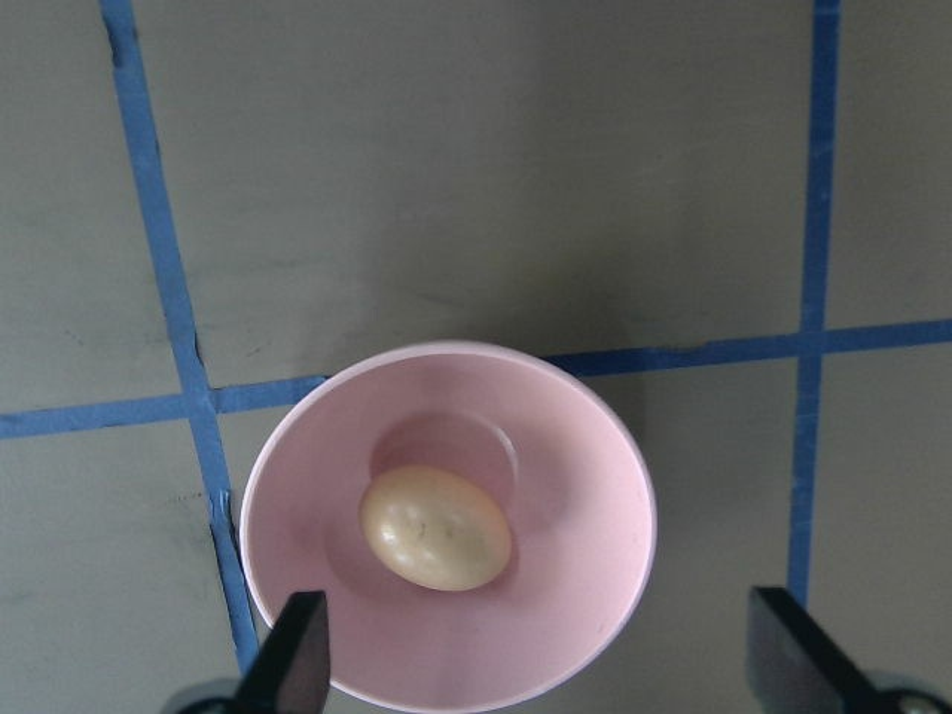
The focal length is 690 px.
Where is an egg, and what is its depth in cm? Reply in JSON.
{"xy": [432, 524], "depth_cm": 24.6}
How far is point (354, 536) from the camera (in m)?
0.265
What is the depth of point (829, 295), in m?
0.267
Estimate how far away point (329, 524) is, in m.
0.257
